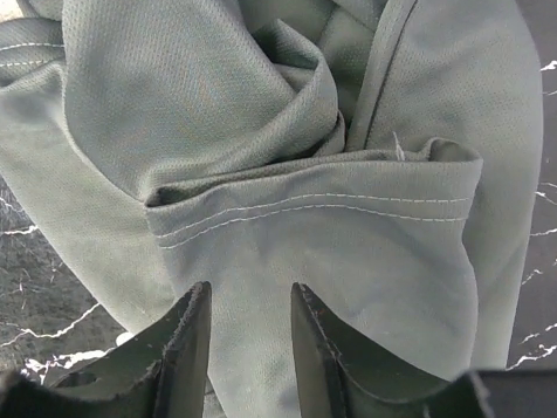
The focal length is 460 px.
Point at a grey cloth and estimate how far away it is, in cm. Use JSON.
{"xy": [252, 122], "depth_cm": 15.6}
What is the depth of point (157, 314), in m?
0.230
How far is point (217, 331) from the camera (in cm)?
18.2
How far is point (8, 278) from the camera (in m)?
0.241
